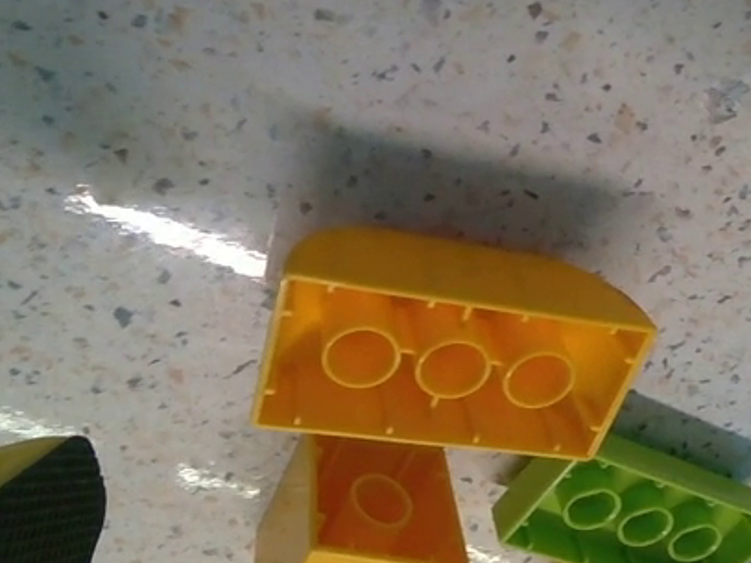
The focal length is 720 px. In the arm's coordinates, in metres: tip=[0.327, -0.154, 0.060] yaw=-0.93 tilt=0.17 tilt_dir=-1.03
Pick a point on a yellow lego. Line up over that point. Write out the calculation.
Yellow lego: at (454, 362)
Going straight down, the gripper lands at: (402, 344)
Error right in the picture ≈ 0.009 m
Error up in the picture ≈ -0.007 m
Picture right, in the arm's axes = (cos(yaw), sin(yaw)) = (cos(-0.93), sin(-0.93)) = (0.598, -0.802)
Picture up, in the arm's axes = (-sin(yaw), cos(yaw)) = (0.802, 0.598)
Move = error right · picture right + error up · picture up = 0.009 · (0.598, -0.802) + (-0.007) · (0.802, 0.598) = (0.000, -0.011) m
Goal = tip + move = (0.327, -0.154) + (0.000, -0.011) = (0.327, -0.165) m
Length of the move = √(0.000² + (-0.011)²) = 0.011 m
Lined up to begin with (within 0.02 m)? 0.011 < 0.02, so yes
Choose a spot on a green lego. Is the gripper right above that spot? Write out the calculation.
Green lego: at (652, 519)
Going straight down, the gripper lands at: (402, 344)
Error right in the picture ≈ 0.058 m
Error up in the picture ≈ -0.067 m
Picture right, in the arm's axes = (cos(yaw), sin(yaw)) = (cos(-0.93), sin(-0.93)) = (0.598, -0.802)
Picture up, in the arm's axes = (-sin(yaw), cos(yaw)) = (0.802, 0.598)
Move = error right · picture right + error up · picture up = 0.058 · (0.598, -0.802) + (-0.067) · (0.802, 0.598) = (-0.019, -0.087) m
Goal = tip + move = (0.327, -0.154) + (-0.019, -0.087) = (0.308, -0.241) m
Length of the move = √((-0.019)² + (-0.087)²) = 0.089 m
Lined up (within 0.02 m)? 0.089 ≥ 0.02, so no
